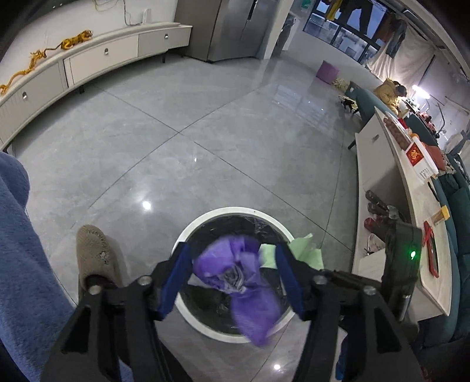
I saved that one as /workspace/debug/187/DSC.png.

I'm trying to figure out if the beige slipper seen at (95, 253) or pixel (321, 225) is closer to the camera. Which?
the beige slipper seen at (95, 253)

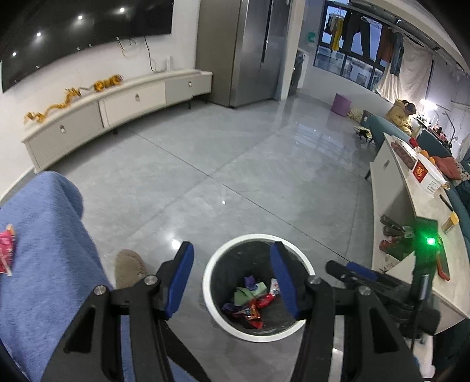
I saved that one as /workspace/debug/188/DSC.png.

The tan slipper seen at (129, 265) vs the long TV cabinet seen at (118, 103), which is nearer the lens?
the tan slipper

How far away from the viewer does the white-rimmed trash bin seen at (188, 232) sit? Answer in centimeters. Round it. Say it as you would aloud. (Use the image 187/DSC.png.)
thirty centimetres

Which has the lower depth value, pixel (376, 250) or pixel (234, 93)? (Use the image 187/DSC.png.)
pixel (376, 250)

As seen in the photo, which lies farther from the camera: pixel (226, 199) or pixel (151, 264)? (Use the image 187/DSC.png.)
pixel (226, 199)

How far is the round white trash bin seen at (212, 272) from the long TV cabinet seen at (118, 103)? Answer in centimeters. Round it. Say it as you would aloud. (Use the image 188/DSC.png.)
one hundred thirty-four centimetres

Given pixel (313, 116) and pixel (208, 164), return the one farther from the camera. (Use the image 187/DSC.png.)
pixel (313, 116)

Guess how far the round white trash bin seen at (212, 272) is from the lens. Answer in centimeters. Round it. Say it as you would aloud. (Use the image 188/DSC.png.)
thirty-five centimetres

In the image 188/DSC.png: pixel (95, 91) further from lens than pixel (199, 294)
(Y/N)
Y

